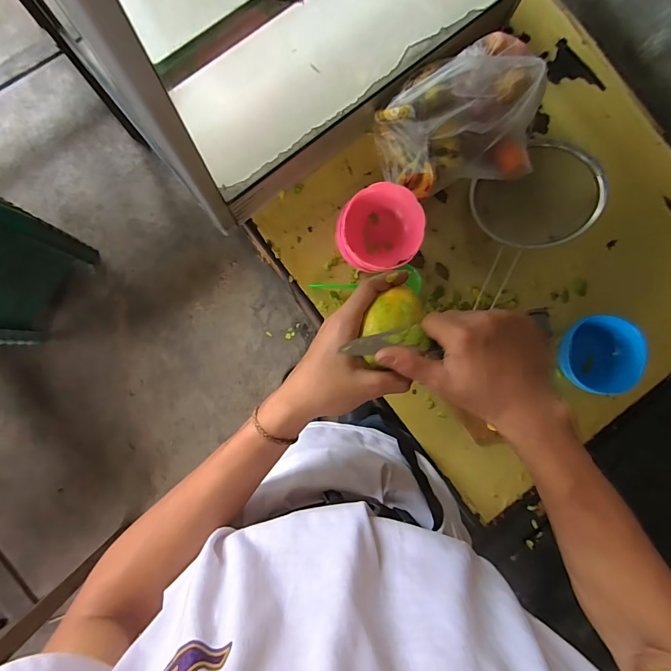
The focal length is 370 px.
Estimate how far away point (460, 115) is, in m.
0.589
